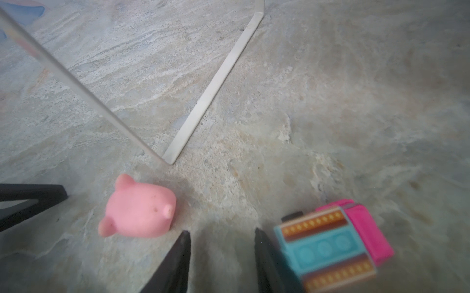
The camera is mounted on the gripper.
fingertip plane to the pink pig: 10 mm.
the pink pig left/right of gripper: Left.
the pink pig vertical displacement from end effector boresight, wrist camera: Up 16 mm.
